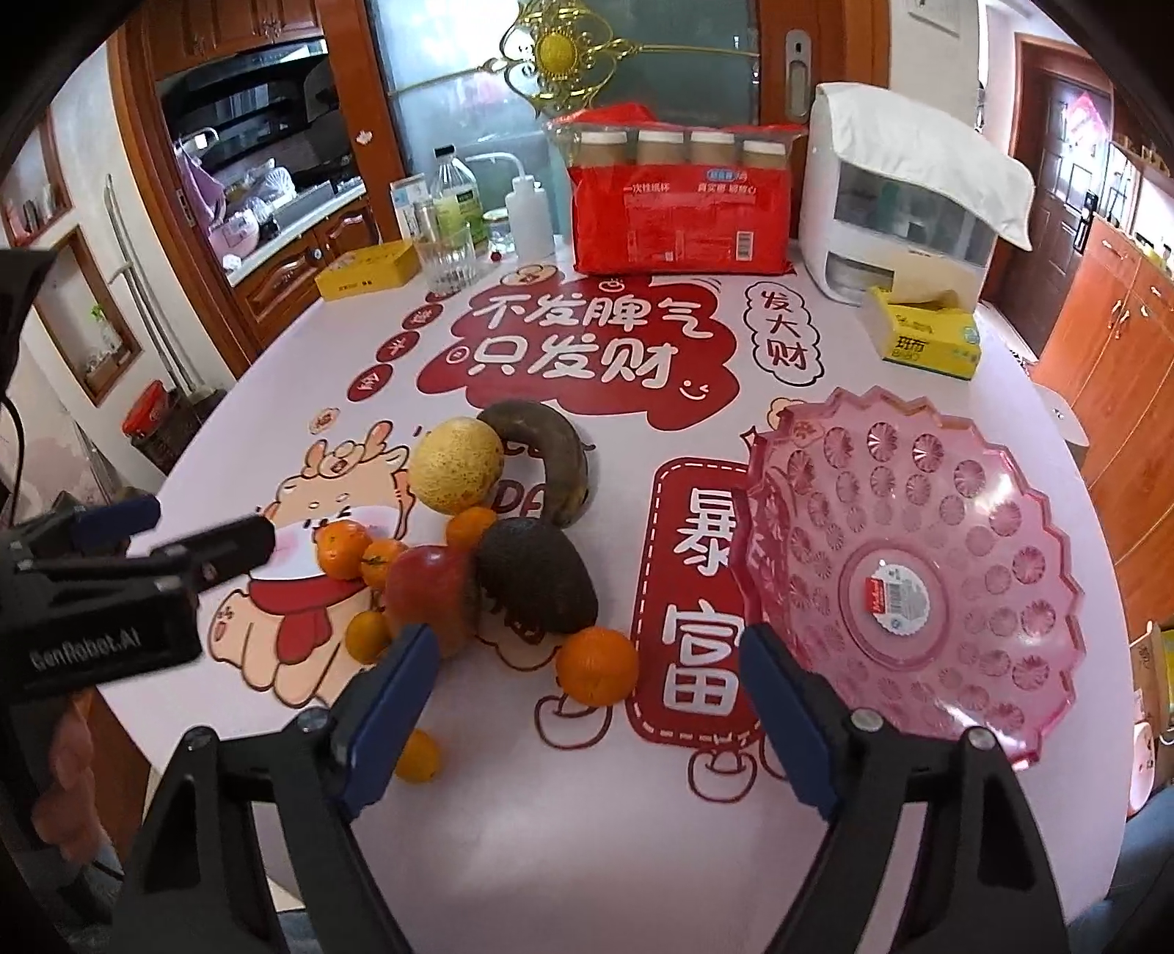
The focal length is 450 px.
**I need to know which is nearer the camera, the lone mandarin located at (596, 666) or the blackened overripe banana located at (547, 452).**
That's the lone mandarin.

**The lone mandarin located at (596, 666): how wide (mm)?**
It's about 44 millimeters across.

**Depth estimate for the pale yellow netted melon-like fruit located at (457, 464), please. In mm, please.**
Roughly 283 millimeters.

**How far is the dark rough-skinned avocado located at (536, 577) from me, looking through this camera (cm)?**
The camera is 24.5 centimeters from the dark rough-skinned avocado located at (536, 577).

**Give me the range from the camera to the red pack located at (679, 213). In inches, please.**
The red pack located at (679, 213) sits about 17.8 inches away.

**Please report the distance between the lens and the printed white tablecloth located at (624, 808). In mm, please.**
Estimated at 204 millimeters.

